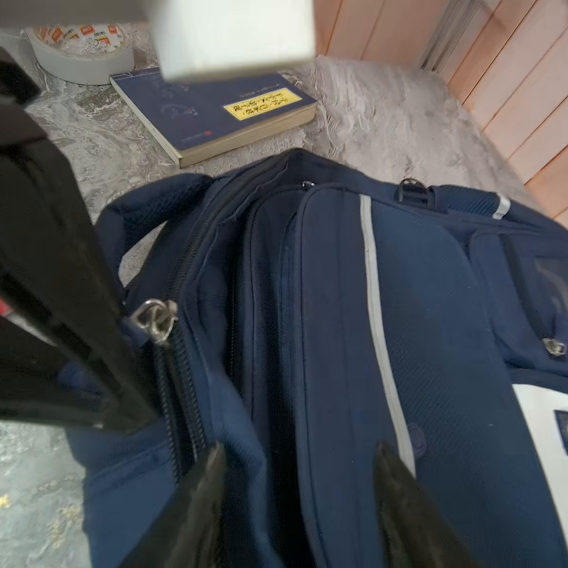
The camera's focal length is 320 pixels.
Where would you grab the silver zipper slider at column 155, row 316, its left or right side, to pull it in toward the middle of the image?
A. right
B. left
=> A.
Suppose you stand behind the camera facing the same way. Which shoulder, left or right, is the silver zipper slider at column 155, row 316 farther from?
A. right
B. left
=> A.
